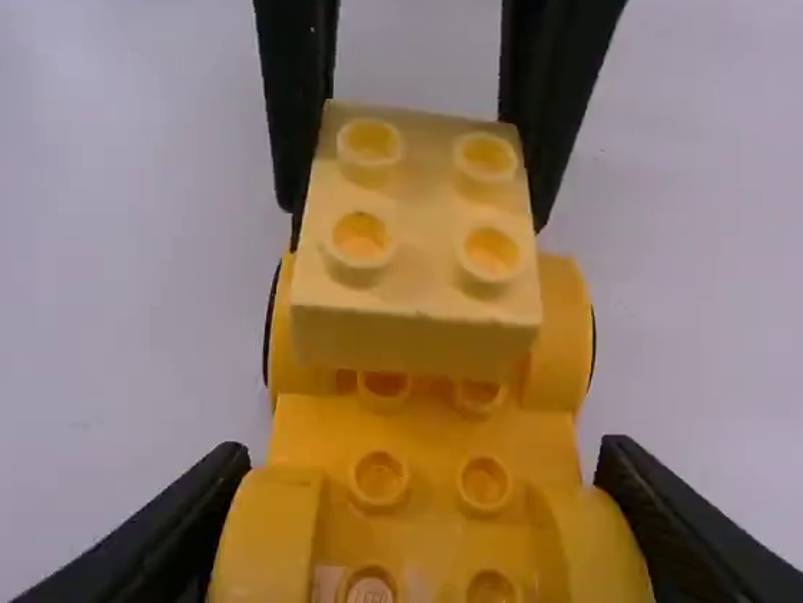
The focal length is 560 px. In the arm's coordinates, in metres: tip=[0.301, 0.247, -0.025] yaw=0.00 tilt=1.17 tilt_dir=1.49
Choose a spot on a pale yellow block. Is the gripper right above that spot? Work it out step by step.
Pale yellow block: at (421, 216)
Where the gripper would land: (430, 471)
Gap right in the image: about -0.009 m
Gap up in the image: about 0.020 m
Image right, in the arm's axes = (cos(yaw), sin(yaw)) = (cos(0.00), sin(0.00)) = (1.000, 0.000)
Image up, in the arm's axes = (-sin(yaw), cos(yaw)) = (0.000, 1.000)
Move = gap right * image right + gap up * image up = -0.009 * (1.000, 0.000) + 0.020 * (0.000, 1.000) = (-0.009, 0.020) m
Goal = tip + move = (0.301, 0.247) + (-0.009, 0.020) = (0.292, 0.267) m
Length of the move = sqrt((-0.009)^2 + 0.020^2) = 0.022 m
Lined up (within 0.02 m)? 0.022 >= 0.02, so no
